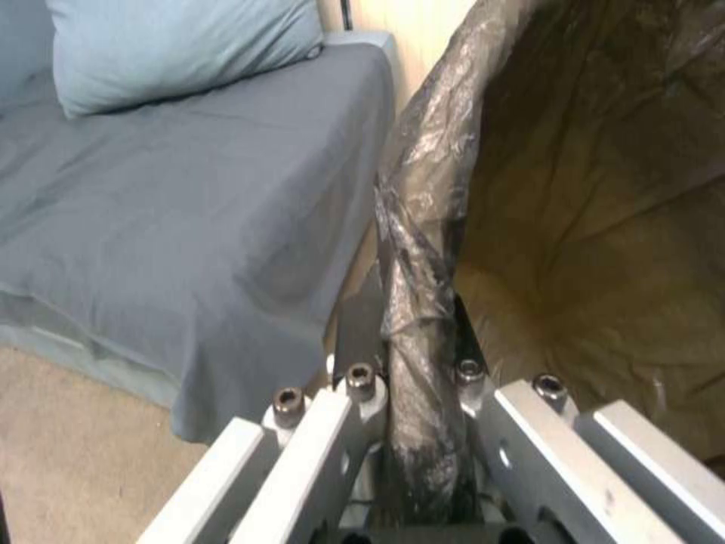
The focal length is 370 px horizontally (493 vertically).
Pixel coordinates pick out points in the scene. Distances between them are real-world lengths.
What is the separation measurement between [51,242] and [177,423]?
333 millimetres

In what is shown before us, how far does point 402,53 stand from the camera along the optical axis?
1.03m

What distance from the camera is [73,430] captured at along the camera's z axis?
766 mm

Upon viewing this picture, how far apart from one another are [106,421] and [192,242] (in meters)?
0.48

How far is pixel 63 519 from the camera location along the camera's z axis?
649 millimetres

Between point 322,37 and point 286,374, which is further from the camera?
point 322,37

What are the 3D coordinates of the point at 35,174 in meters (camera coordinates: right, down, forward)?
(-0.669, -0.157, 0.753)

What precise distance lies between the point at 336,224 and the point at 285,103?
245mm

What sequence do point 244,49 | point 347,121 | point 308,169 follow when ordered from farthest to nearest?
point 244,49 → point 347,121 → point 308,169

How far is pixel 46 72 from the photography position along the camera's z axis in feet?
4.18

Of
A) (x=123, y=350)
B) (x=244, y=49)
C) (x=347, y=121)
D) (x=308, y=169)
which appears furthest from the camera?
(x=244, y=49)

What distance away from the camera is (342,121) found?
705 millimetres

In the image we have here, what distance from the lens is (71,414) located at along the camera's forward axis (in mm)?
791

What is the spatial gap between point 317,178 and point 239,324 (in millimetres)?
244

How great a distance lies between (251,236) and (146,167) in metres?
0.33

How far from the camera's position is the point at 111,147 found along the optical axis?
77.5 centimetres

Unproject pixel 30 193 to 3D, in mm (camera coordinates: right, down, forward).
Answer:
(-628, -117, 697)

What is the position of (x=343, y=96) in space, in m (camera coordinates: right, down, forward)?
(-0.031, -0.272, 0.746)

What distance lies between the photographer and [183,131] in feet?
2.50

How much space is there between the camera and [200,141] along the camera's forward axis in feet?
2.35

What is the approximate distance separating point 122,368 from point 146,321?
342 mm

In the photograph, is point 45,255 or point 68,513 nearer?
point 45,255
